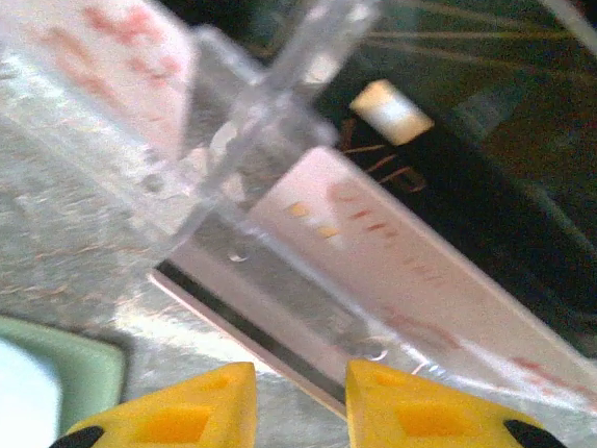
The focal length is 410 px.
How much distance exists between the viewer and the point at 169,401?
0.072 metres

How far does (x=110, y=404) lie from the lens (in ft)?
0.502

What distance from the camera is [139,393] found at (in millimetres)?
152

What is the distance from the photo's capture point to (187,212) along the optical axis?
138 mm

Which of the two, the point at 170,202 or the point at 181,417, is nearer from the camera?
the point at 181,417

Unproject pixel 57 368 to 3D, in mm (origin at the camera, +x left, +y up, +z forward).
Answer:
(89, -53, 149)

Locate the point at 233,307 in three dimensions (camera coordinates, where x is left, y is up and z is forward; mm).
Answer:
(23, -30, 146)

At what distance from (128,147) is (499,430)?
12.6cm

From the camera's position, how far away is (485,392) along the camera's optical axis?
0.506 ft

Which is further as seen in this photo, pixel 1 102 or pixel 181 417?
pixel 1 102

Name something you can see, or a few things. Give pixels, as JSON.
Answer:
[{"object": "pink card", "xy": [398, 280]}, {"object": "black card", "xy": [482, 167]}]

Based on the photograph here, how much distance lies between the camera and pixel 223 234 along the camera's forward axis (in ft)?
0.458

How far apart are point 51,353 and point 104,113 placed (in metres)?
0.090

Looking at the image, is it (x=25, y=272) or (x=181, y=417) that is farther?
(x=25, y=272)

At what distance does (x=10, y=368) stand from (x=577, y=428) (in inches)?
8.57

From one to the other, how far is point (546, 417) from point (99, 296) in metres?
0.177

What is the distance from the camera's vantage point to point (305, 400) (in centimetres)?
15.5

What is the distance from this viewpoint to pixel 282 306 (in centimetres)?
14.6
